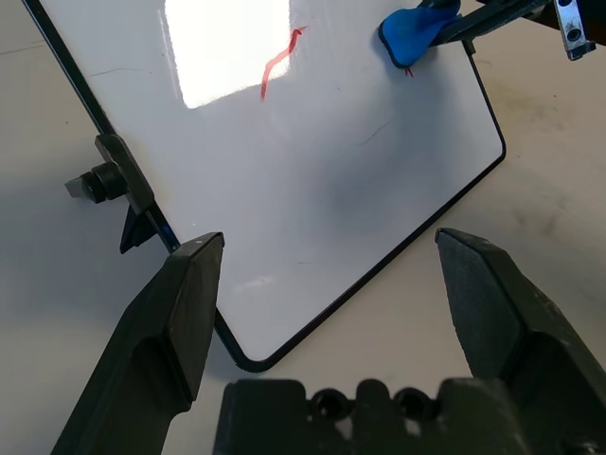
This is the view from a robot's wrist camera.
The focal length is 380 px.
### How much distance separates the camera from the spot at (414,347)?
approximately 11.9 cm

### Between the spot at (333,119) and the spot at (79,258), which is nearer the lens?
the spot at (333,119)

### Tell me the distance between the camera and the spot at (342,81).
approximately 11.6 cm

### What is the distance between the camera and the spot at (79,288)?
approximately 13.6 cm

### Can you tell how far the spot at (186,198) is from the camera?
approximately 8.6 cm

